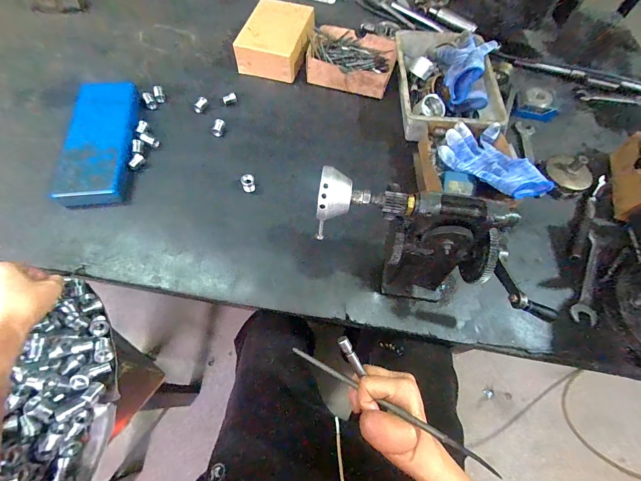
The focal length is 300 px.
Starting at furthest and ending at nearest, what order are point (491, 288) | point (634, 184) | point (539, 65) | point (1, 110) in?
point (539, 65)
point (1, 110)
point (634, 184)
point (491, 288)

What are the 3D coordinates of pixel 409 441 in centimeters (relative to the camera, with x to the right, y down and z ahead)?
(8.0, 18.2, 27.4)

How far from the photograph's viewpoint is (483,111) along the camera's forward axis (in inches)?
21.82

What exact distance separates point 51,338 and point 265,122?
466 mm

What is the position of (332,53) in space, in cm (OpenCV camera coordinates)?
(2.4, -38.3, 62.1)

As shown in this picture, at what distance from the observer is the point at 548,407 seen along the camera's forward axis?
2.813ft

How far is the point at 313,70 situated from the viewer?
0.591 m

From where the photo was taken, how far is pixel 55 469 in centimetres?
33.9

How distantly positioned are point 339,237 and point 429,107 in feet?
0.998

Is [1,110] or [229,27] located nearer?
[1,110]

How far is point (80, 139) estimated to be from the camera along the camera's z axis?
1.592ft

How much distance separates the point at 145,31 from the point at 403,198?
2.376ft

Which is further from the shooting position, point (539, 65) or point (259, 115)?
point (539, 65)

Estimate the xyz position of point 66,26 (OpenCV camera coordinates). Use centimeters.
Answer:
(-53.7, -45.2, 64.2)

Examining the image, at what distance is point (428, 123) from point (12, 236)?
0.655 m

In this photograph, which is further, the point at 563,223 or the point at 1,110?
the point at 1,110

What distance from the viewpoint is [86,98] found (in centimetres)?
53.2

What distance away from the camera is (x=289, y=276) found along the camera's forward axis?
428mm

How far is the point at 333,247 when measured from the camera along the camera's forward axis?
450 millimetres

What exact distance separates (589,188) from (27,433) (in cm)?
84.2

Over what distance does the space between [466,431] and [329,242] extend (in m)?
0.803

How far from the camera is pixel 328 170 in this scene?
290 millimetres

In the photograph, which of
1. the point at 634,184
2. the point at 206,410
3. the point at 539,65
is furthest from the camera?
the point at 206,410
